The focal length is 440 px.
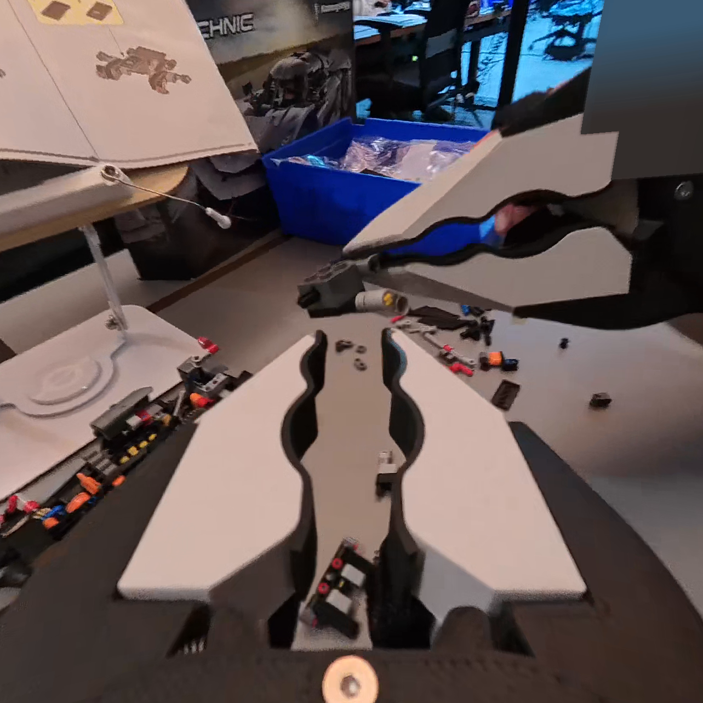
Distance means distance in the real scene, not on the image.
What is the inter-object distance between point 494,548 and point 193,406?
33.0cm

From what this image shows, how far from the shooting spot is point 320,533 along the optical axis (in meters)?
0.287

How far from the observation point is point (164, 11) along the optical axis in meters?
0.389

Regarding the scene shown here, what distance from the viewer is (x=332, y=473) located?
32.3cm

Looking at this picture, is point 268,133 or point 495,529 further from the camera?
point 268,133

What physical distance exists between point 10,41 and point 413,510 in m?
0.411

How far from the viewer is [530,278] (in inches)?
6.31

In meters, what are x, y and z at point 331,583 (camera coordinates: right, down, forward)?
(-0.011, 0.138, 0.250)

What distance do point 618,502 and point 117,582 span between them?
0.323 metres

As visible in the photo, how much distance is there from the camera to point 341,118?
2.276 feet

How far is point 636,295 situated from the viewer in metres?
0.161

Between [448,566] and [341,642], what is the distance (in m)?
0.218

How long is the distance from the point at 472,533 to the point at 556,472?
0.023 m

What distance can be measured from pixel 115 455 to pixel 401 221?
10.56 inches

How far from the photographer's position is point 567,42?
4.867 meters

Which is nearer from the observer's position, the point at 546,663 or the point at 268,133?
the point at 546,663

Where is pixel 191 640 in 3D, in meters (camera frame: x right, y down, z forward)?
(-0.022, 0.040, 0.058)

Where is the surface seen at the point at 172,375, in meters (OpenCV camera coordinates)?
(-0.167, 0.025, 0.415)

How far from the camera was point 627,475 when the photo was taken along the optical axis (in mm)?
308

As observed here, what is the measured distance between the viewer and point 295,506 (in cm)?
7.4
